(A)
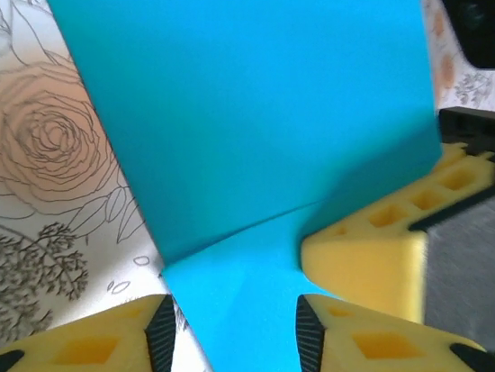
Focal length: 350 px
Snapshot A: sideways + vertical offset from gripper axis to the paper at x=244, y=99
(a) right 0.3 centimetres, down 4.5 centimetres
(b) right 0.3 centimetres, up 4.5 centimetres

(b) right 0.3 centimetres, up 4.5 centimetres

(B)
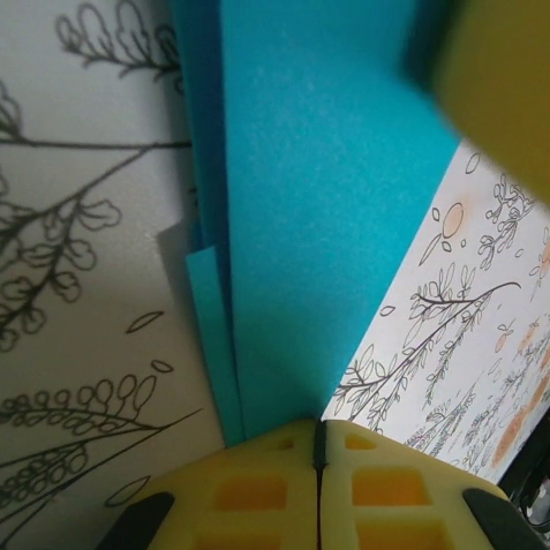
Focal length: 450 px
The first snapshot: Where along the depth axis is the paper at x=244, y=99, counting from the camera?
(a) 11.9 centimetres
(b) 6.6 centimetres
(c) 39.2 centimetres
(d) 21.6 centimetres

(a) 11.9 centimetres

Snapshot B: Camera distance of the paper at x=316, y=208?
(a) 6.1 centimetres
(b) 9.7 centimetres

(a) 6.1 centimetres

